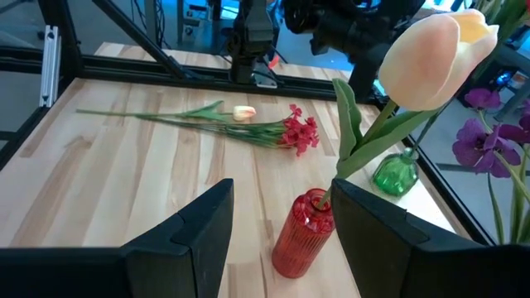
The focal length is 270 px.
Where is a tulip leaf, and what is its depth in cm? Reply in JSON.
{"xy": [365, 153], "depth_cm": 17.0}
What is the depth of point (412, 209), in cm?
46.5
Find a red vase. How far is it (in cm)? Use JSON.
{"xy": [308, 228], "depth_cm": 27.7}
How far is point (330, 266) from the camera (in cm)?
36.3
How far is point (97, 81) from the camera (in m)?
0.575
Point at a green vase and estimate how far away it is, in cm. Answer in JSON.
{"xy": [394, 178], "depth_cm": 46.8}
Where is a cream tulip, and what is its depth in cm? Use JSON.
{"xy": [243, 111], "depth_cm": 54.9}
